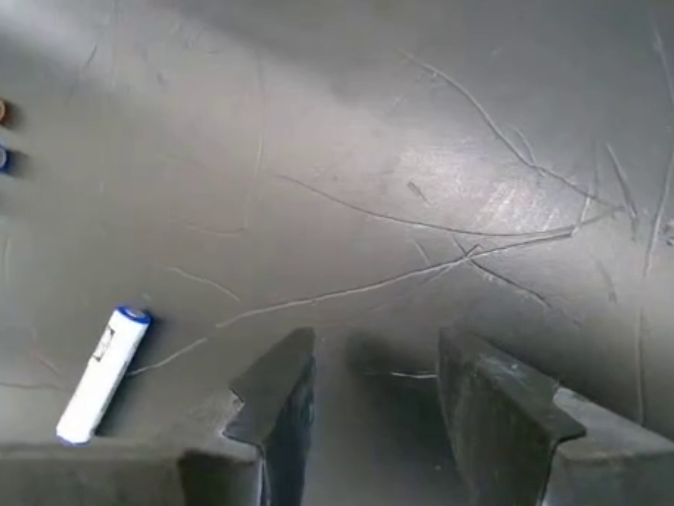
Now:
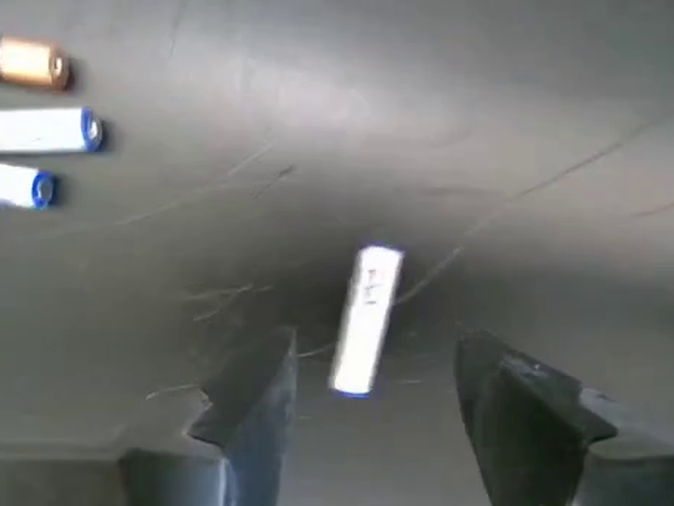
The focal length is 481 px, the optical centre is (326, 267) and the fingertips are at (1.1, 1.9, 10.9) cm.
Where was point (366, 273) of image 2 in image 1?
[108, 332]
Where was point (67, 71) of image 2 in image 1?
[2, 112]
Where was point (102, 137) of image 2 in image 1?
[5, 163]
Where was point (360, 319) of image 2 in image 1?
[90, 374]
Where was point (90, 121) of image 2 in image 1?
out of view
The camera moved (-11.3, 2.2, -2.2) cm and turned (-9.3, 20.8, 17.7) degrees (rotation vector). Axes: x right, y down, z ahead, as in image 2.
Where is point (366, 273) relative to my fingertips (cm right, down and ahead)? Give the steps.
In image 1: (108, 332)
Lens distortion: small
Without the rotation = (108, 332) rotated by (9.3, -20.8, -17.7) degrees = (-116, 371)
Parallax in x = -116 - 366 = -482 px
Pixels from centre = -116 - 326 = -442 px
Depth = (focal length × move right - pixels from centre × move ahead) / parallax = (481 × (-11.3) - (-442) × (-2.2)) / (-482) = (-5435.3 - 972.4) / (-482) = -6407.7 / (-482) = 13.3 cm
Right of the camera = (x - centre x) × depth / focal length = (366 - 326) × 13.3 / 481 = 1.1 cm
Down from the camera = (y - centre y) × depth / focal length = (273 - 267) × 13.3 / 481 = 0.2 cm
From the fingertips = (right, down, depth) - fingertips = (1.1, 0.2, 13.3) - (1.1, 1.9, 10.9) = (0.0, -1.7, 2.4) cm
Between the fingers? no
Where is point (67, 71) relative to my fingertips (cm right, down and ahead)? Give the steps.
In image 1: (2, 112)
Lens distortion: small
Without the rotation = (2, 112) rotated by (9.3, -20.8, -17.7) degrees = (-472, 127)
Parallax in x = -472 - 67 = -539 px
Pixels from centre = -472 - 326 = -798 px
Depth = (focal length × move right - pixels from centre × move ahead) / parallax = (481 × (-11.3) - (-798) × (-2.2)) / (-539) = (-5435.3 - 1755.6) / (-539) = -7190.9 / (-539) = 13.3 cm
Right of the camera = (x - centre x) × depth / focal length = (67 - 326) × 13.3 / 481 = -7.2 cm
Down from the camera = (y - centre y) × depth / focal length = (71 - 267) × 13.3 / 481 = -5.4 cm
From the fingertips = (right, down, depth) - fingertips = (-7.2, -5.4, 13.3) - (1.1, 1.9, 10.9) = (-8.3, -7.3, 2.4) cm
Between the fingers? no
